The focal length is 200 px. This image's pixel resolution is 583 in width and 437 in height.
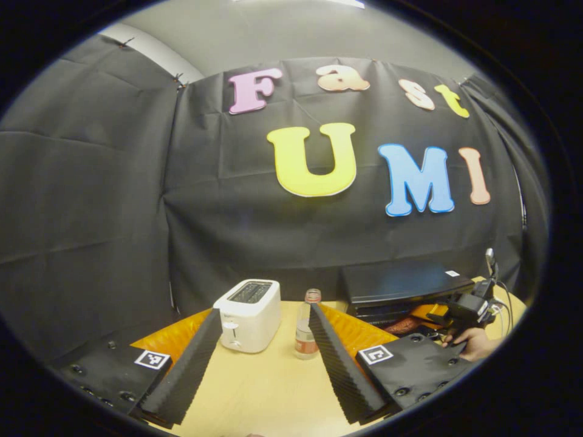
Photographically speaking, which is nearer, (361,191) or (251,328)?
(251,328)

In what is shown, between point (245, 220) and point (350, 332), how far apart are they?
2.260 ft

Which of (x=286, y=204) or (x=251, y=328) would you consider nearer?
(x=251, y=328)

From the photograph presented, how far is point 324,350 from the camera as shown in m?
0.09

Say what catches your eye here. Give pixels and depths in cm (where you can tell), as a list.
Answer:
- wooden table (264,376)
- oven (395,282): 43.5 cm
- small clear bottle (305,334)
- white toaster (249,312): 38.2 cm

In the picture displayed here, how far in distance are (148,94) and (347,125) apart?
103.0 centimetres

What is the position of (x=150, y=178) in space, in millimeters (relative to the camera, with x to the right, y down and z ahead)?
(-587, -201, 652)

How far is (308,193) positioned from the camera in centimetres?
71.9

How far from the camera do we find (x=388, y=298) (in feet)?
1.15

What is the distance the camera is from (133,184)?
1.856ft

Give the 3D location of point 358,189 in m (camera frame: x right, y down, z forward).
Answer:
(0.260, -0.127, 0.709)

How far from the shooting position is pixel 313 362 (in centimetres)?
36.4

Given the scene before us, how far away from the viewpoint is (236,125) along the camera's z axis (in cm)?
78.4

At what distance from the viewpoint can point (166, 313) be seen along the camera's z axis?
0.60 metres

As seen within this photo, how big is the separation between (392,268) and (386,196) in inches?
12.21

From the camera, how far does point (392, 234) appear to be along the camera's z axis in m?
0.69

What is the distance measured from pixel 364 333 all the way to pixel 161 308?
2.737ft
